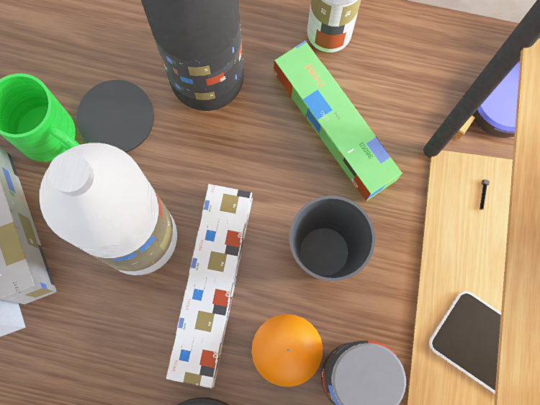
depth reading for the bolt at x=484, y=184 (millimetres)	866
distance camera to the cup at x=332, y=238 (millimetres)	861
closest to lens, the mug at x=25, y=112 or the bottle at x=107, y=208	bottle
